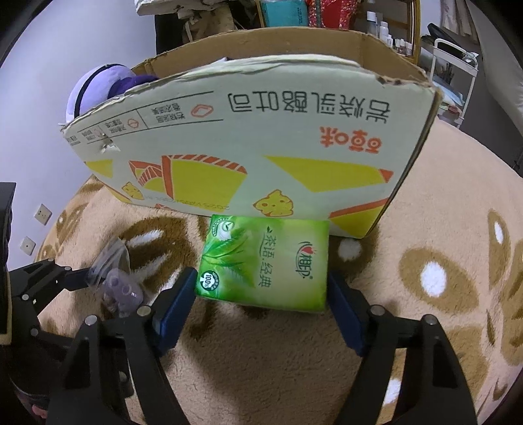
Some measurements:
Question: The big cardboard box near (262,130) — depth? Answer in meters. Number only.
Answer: 0.073

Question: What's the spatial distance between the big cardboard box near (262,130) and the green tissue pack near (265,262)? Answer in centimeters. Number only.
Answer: 6.5

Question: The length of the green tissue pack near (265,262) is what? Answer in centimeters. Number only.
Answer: 7.1

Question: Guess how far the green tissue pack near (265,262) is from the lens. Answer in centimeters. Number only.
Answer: 10.5

